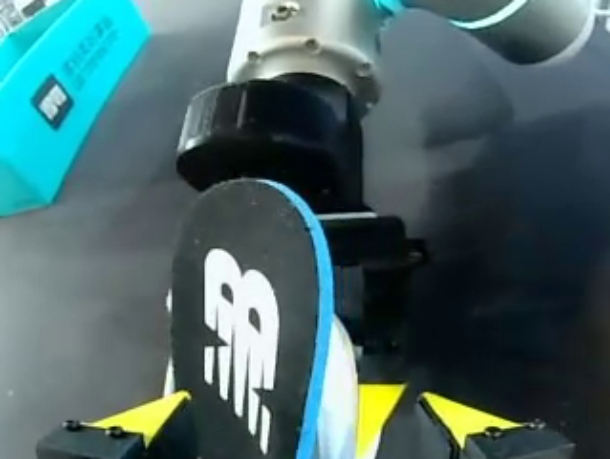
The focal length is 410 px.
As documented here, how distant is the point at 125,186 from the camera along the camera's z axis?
0.374m

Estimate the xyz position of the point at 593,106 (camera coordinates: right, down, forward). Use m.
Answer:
(0.251, -0.110, 0.276)

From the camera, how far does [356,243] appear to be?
0.179 m

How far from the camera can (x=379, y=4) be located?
23.9cm

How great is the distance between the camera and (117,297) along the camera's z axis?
11.79 inches

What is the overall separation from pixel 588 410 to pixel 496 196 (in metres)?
0.154

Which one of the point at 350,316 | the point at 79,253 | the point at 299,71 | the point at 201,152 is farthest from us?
the point at 79,253

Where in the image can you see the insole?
(245, 406)

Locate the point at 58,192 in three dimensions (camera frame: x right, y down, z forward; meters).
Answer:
(-0.288, -0.046, 0.410)

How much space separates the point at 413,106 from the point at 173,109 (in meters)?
0.262

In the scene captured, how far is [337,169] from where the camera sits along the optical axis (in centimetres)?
16.0

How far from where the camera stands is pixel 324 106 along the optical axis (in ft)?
0.516

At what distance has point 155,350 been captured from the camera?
0.865ft

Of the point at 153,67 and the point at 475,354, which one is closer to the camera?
the point at 475,354

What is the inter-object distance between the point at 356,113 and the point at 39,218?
0.383 metres

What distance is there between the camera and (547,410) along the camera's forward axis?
0.576 feet

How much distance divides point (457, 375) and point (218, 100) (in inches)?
7.25

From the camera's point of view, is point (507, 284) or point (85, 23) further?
point (85, 23)
